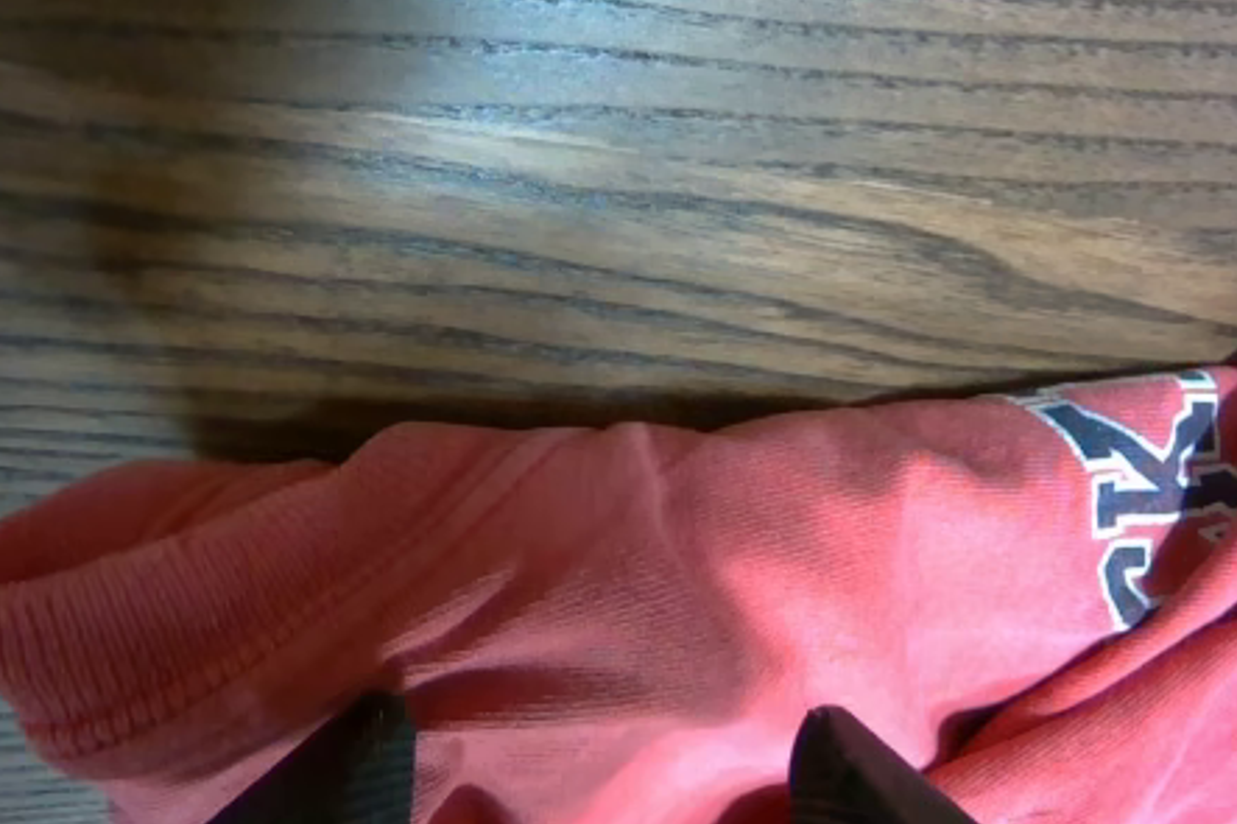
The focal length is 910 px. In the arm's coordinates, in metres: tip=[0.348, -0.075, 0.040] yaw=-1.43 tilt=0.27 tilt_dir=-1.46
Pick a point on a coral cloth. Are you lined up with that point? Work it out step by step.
Coral cloth: at (1129, 585)
Spot straight below the gripper: (570, 655)
Error right in the picture: about 0.096 m
Error up in the picture: about -0.017 m (measured in the arm's xy plane; from this camera angle, the point appears above the landing spot)
Picture right, in the arm's axes = (cos(yaw), sin(yaw)) = (cos(-1.43), sin(-1.43)) = (0.140, -0.990)
Picture up, in the arm's axes = (-sin(yaw), cos(yaw)) = (0.990, 0.140)
Move = error right * picture right + error up * picture up = 0.096 * (0.140, -0.990) + (-0.017) * (0.990, 0.140) = (-0.003, -0.097) m
Goal = tip + move = (0.348, -0.075) + (-0.003, -0.097) = (0.345, -0.172) m
Length of the move = sqrt((-0.003)^2 + (-0.097)^2) = 0.097 m
Lined up (within 0.02 m)? 0.097 >= 0.02, so no
